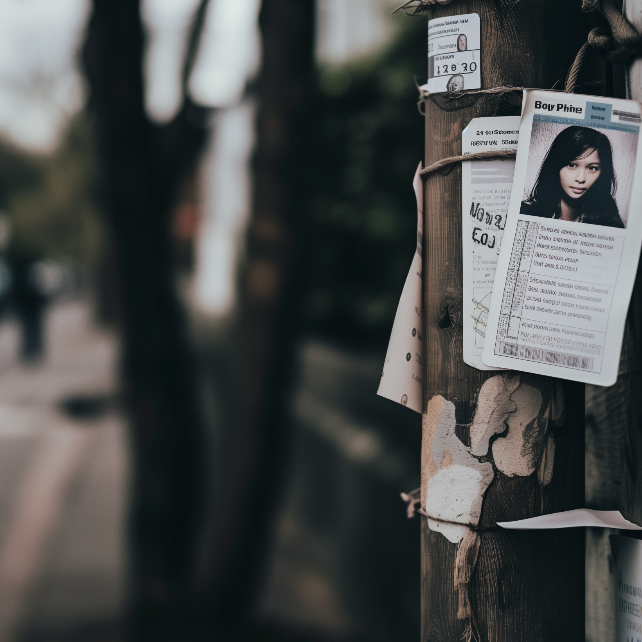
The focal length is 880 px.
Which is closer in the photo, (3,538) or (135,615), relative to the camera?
(135,615)

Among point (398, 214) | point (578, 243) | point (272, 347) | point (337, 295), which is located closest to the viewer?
point (578, 243)

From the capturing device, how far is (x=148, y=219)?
468 cm

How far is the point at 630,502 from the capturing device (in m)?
1.33

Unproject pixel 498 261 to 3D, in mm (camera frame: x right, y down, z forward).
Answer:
(251, -84, 1241)

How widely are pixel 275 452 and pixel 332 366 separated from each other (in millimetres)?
2391

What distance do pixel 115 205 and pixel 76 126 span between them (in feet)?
49.2

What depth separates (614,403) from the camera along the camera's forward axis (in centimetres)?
136

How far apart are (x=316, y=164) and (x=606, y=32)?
6.86m

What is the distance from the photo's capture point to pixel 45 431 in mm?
12077

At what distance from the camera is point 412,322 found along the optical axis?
1.36m

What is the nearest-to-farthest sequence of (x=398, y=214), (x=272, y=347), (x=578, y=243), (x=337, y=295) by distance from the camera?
(x=578, y=243)
(x=272, y=347)
(x=398, y=214)
(x=337, y=295)

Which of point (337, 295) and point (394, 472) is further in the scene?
point (337, 295)

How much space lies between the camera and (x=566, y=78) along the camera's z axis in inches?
50.5

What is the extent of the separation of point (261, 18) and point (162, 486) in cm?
257

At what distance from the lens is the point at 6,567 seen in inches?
258

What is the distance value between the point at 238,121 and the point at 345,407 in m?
11.9

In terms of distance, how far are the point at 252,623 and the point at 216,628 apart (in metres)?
0.29

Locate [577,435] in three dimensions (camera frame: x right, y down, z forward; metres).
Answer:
(0.38, 0.17, 1.29)

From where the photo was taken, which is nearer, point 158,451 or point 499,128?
point 499,128

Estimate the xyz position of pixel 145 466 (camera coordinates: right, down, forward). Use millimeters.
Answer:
(-956, 791, 4839)

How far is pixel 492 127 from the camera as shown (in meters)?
1.27

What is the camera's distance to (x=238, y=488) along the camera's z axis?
15.6 ft
